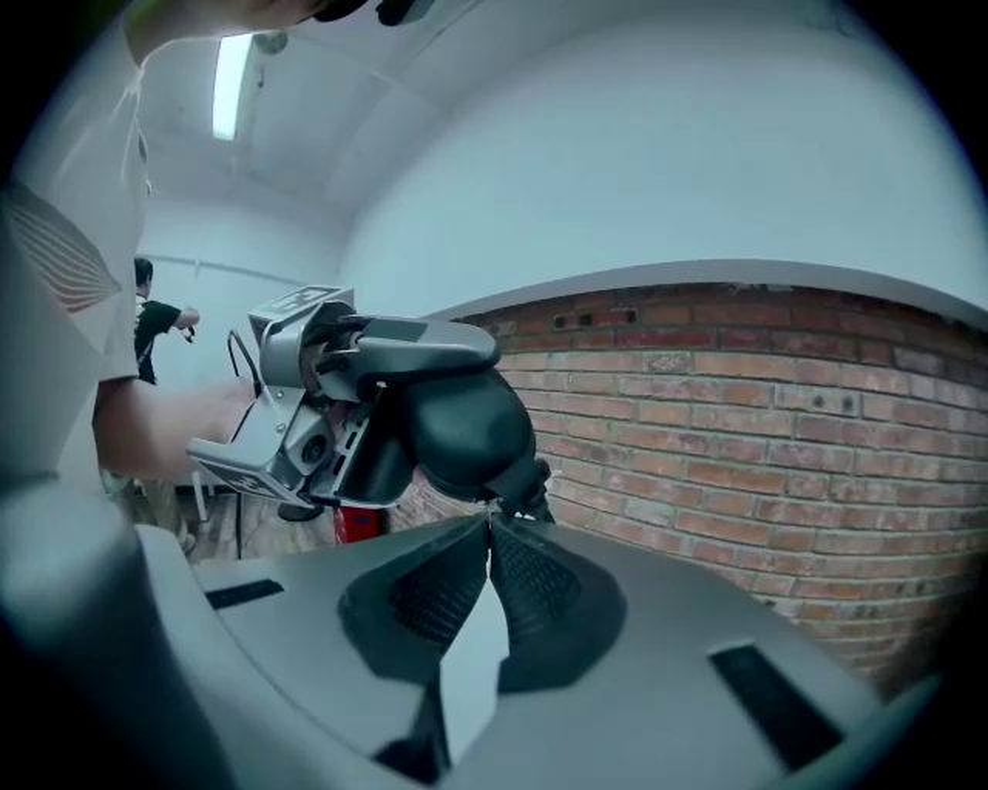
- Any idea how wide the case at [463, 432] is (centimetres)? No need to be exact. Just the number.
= 6
